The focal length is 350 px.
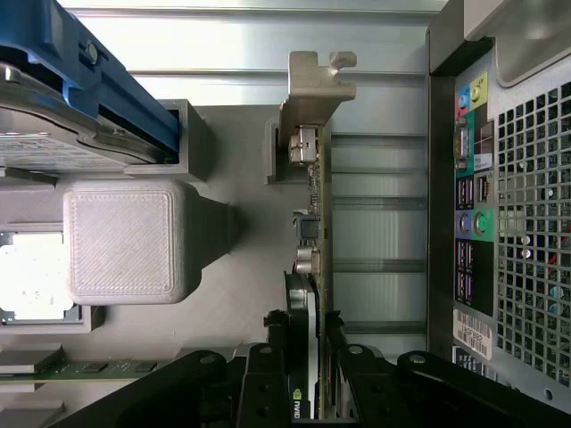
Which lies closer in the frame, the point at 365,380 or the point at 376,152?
the point at 365,380

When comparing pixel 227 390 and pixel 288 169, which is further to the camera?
pixel 288 169

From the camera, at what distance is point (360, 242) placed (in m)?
0.23

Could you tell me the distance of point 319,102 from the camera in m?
0.11

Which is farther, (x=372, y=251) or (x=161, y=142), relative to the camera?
(x=372, y=251)

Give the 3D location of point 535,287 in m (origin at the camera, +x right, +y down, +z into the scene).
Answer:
(0.103, 0.029, 0.143)

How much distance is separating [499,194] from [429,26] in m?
0.13

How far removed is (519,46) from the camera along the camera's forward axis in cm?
16.3

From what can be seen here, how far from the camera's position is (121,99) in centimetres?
11.7

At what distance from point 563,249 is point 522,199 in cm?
3.0

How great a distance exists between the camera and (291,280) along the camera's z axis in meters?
0.15

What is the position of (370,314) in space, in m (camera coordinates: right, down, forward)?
(0.055, 0.062, 0.226)

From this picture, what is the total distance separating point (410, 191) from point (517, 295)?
0.09m

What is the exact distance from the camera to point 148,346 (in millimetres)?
219

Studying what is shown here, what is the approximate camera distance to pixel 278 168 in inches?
7.99

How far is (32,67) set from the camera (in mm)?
78

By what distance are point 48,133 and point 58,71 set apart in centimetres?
4.2

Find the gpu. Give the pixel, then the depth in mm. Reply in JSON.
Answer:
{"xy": [313, 224], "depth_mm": 150}
